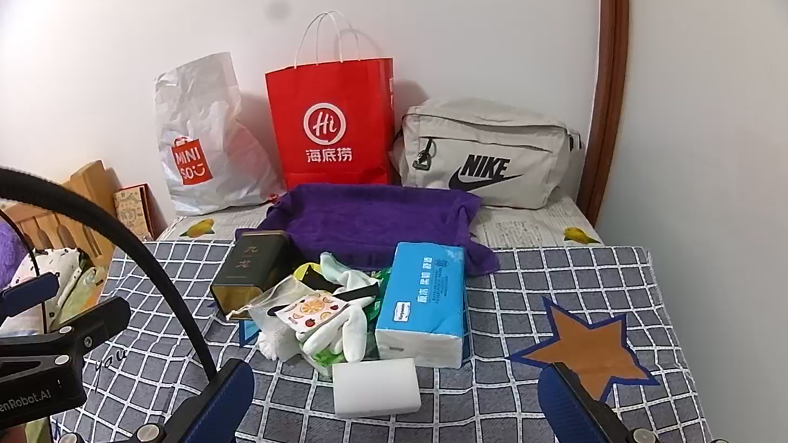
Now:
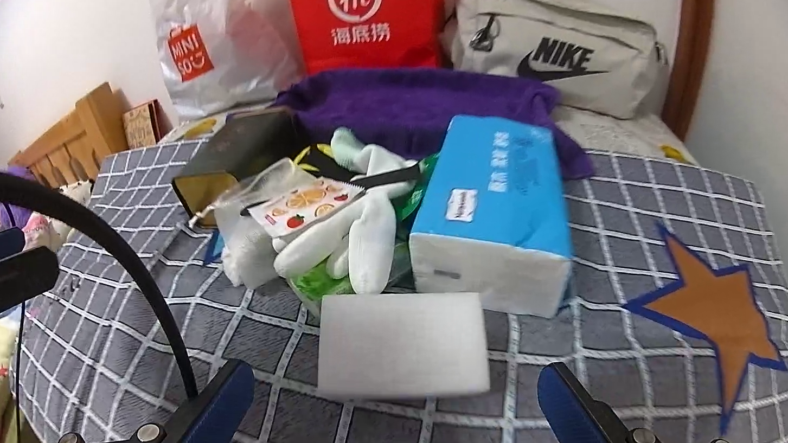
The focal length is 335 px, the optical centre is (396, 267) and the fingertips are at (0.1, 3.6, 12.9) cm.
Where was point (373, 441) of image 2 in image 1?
[363, 439]
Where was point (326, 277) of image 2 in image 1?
[330, 354]
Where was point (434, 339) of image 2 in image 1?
[391, 382]
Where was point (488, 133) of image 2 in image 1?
[420, 257]
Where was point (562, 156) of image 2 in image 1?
[474, 260]
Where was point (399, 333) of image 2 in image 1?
[374, 381]
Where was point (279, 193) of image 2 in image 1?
[292, 301]
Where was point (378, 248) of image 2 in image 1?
[358, 337]
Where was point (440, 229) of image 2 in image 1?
[391, 326]
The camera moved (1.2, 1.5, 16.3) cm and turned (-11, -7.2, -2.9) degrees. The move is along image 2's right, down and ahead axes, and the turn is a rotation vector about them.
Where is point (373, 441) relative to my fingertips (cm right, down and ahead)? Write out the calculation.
Same point in image 1: (363, 439)
Lens distortion: too large to triangulate
Depth ≈ 15.7 cm
Right of the camera ≈ -1.2 cm
Down from the camera ≈ 9.1 cm
Offset = (right, down, depth) - fingertips = (-1.2, 9.1, 15.7) - (0.1, 3.6, 12.9) = (-1.3, 5.5, 2.8) cm
Is that point where the fingertips would close? no
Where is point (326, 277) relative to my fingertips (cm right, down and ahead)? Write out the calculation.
Same point in image 1: (330, 354)
Lens distortion: too large to triangulate
Depth ≈ 19.2 cm
Right of the camera = (x - centre x) · depth / focal length = (326 - 396) · 19.2 / 335 = -4.0 cm
Down from the camera = (y - centre y) · depth / focal length = (277 - 267) · 19.2 / 335 = 0.6 cm
Offset = (right, down, depth) - fingertips = (-4.0, 0.6, 19.2) - (0.1, 3.6, 12.9) = (-4.1, -3.0, 6.3) cm
Is that point where the fingertips would close? no
